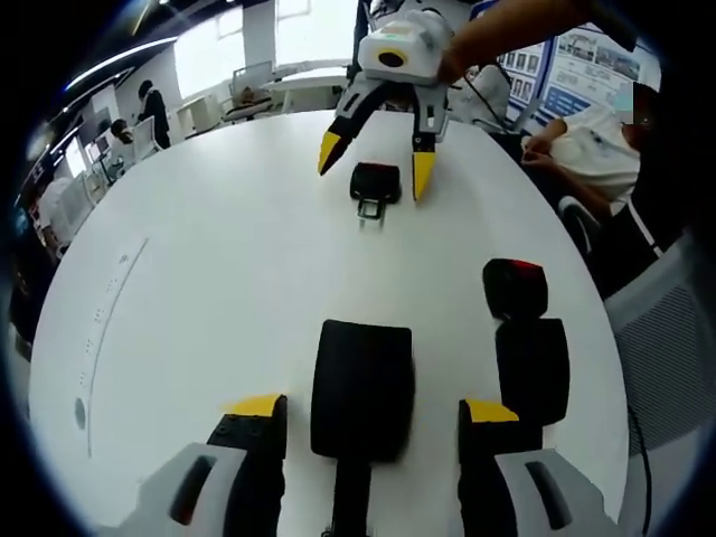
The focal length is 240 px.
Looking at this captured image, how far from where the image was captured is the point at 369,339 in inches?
4.81

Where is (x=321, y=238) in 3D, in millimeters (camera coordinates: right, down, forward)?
(-42, -44, 202)

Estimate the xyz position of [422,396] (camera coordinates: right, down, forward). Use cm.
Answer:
(3.3, 6.7, 13.4)

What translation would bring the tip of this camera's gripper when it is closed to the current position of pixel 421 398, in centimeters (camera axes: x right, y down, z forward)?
(2.9, 1.0, 1.7)

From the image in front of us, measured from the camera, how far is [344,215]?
220 millimetres

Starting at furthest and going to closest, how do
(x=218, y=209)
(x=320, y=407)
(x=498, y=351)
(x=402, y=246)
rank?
(x=218, y=209), (x=402, y=246), (x=498, y=351), (x=320, y=407)

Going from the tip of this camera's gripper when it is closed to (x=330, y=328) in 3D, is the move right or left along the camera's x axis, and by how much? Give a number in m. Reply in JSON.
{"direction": "left", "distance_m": 0.024}

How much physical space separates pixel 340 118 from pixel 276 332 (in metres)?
0.227

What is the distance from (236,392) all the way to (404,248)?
17.1 cm

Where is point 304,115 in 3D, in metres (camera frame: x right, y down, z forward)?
(-0.151, -0.407, 0.431)

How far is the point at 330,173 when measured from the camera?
0.265 meters

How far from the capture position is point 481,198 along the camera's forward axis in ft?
0.838

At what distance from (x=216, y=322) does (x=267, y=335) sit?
4.7 centimetres

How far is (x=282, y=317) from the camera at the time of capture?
6.27 inches

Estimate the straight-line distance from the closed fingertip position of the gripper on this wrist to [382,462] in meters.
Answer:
0.043

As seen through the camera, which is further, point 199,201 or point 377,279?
point 199,201

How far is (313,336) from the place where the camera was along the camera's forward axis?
0.153 m

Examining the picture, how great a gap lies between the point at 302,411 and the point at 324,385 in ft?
0.118

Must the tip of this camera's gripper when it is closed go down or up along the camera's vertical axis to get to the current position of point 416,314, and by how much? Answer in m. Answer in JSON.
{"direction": "up", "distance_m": 0.040}

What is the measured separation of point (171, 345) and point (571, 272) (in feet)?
1.325

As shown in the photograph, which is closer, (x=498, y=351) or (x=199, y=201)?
(x=498, y=351)

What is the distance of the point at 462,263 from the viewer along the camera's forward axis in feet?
0.636

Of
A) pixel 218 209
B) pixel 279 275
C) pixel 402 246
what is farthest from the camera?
pixel 218 209

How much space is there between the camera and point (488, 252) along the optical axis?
20.4cm

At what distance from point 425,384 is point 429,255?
108 millimetres

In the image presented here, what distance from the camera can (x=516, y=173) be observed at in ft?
1.045

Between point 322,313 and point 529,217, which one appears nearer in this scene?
point 322,313
